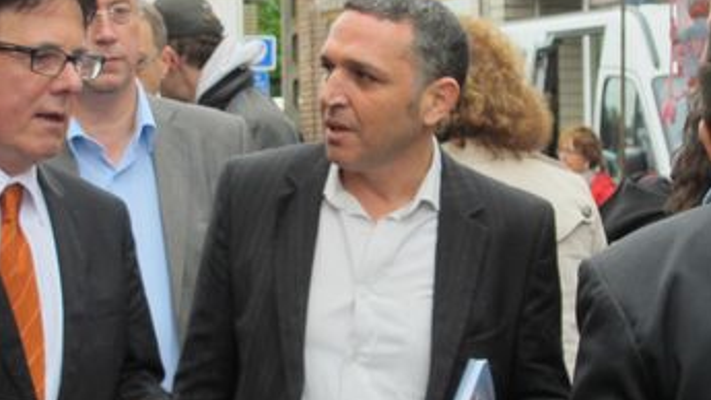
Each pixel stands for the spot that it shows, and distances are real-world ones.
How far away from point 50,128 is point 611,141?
13252 millimetres

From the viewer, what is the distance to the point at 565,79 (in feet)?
74.9

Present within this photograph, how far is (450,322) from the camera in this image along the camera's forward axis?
14.5ft

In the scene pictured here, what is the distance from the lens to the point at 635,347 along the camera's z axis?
3.48 m

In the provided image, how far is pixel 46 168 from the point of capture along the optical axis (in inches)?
174

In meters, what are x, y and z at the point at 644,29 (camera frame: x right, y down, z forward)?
(2.39, -1.41, 16.19)

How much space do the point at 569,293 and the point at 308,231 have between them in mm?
1527

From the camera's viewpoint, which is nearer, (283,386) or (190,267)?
(283,386)

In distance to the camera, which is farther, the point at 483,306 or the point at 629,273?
the point at 483,306

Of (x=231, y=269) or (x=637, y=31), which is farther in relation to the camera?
(x=637, y=31)

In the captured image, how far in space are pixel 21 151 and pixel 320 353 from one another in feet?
2.73

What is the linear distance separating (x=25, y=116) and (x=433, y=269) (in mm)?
1014

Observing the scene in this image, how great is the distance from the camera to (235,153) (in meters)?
5.94

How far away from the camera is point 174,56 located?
857cm

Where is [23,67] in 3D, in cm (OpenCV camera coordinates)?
(-70, -28, 414)

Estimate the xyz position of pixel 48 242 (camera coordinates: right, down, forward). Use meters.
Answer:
(-0.66, 0.09, 4.20)

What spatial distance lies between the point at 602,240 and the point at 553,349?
4.84ft

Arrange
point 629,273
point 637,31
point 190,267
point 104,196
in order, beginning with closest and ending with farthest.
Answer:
point 629,273, point 104,196, point 190,267, point 637,31

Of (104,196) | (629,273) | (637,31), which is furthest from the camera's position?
(637,31)

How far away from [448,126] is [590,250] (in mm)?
576

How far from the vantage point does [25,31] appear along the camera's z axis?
4.15 m

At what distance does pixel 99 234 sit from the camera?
14.1 ft

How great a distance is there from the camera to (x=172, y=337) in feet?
17.7
